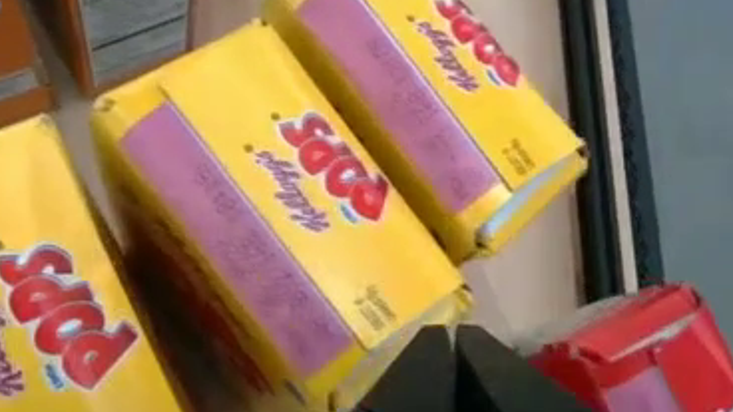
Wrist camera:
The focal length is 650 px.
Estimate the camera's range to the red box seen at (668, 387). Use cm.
Close to 12.7 cm.
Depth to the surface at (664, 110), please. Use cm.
It's about 165.6 cm away.
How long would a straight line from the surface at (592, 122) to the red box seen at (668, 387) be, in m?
Looks like 0.372 m.
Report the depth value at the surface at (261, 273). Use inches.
About 4.5 in.
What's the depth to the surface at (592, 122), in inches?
The depth is 18.5 in.
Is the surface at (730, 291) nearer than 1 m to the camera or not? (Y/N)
N
